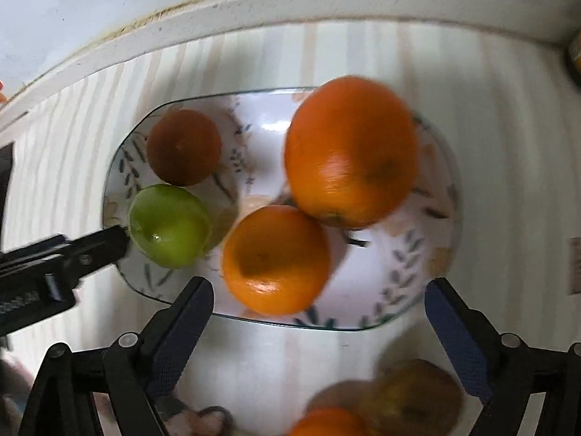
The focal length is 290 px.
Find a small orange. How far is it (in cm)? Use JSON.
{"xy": [276, 260], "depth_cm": 14.1}
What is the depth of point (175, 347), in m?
0.073
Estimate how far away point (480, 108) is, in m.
0.199
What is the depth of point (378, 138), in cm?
12.8
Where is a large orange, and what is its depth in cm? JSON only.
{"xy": [351, 158], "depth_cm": 12.7}
